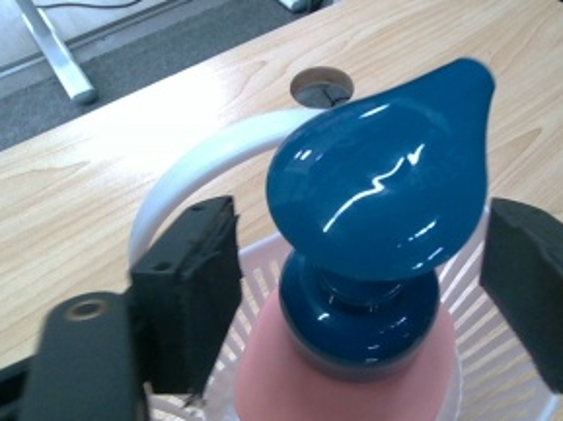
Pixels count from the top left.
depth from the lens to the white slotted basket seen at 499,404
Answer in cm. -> Approx. 15.3 centimeters.
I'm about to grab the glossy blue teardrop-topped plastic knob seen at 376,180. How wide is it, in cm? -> Approx. 3.0 centimeters.
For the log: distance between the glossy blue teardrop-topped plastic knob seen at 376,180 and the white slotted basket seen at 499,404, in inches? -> Approx. 5.2 inches.
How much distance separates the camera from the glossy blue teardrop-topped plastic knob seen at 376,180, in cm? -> Approx. 5.7 centimeters.
